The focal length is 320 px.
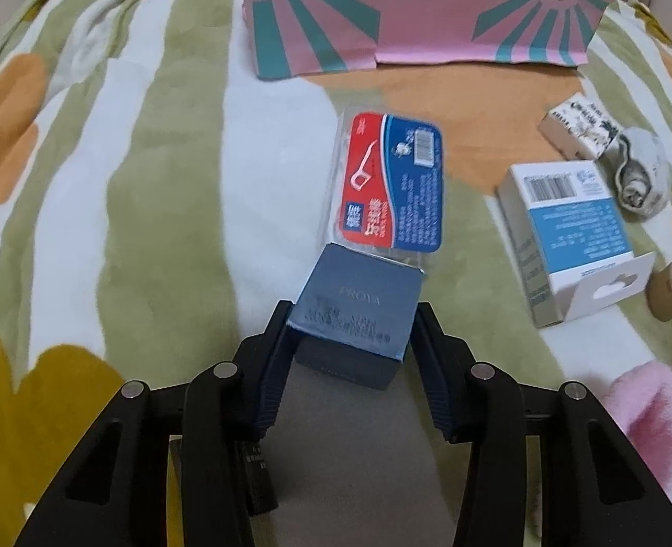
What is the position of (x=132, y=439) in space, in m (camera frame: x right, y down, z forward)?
(-0.046, 0.039, 0.055)

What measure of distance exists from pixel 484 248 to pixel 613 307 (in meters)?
0.09

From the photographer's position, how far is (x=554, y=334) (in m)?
0.14

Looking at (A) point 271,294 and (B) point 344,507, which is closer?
(B) point 344,507

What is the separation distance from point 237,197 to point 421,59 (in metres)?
0.17

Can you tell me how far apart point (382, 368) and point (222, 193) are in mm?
117

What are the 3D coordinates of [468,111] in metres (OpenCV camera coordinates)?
(0.089, -0.107, 0.185)

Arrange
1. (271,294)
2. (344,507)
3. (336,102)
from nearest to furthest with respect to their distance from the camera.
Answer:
(344,507)
(271,294)
(336,102)

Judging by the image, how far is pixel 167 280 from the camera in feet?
0.47

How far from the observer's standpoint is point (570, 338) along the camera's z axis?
13.2 centimetres

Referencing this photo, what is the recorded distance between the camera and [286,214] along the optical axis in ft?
0.51

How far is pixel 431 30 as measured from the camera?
18.0 centimetres

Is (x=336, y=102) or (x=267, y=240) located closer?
(x=267, y=240)

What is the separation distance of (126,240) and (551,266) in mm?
216

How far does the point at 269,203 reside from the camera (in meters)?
0.16

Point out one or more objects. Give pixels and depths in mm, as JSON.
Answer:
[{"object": "blanket", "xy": [166, 202], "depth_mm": 155}, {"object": "pink box", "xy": [417, 13], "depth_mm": 166}, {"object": "white-blue carton", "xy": [569, 233], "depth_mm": 134}]

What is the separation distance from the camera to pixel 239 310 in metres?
0.14

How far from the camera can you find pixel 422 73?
7.81 inches
